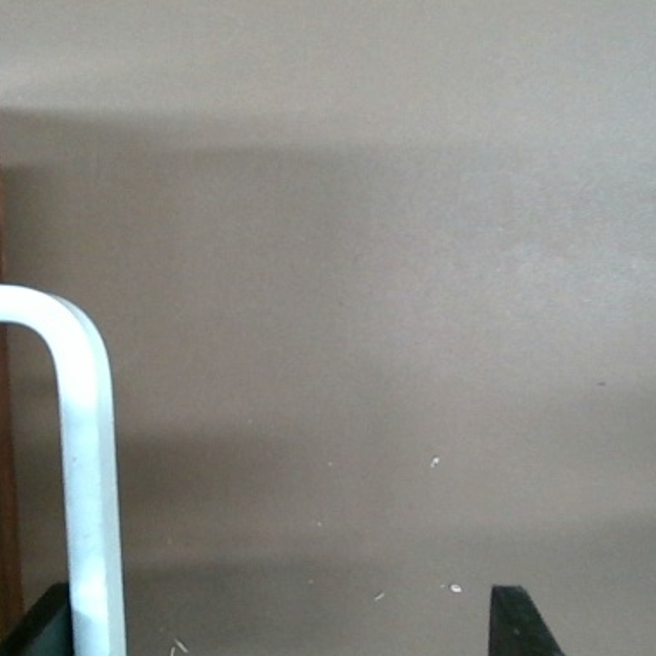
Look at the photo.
Aligning the fingers with the white handle at (87, 518), as seen in the wrist camera, takes a vertical move of 4 centimeters up.
The white handle at (87, 518) is positioned to the gripper's left.
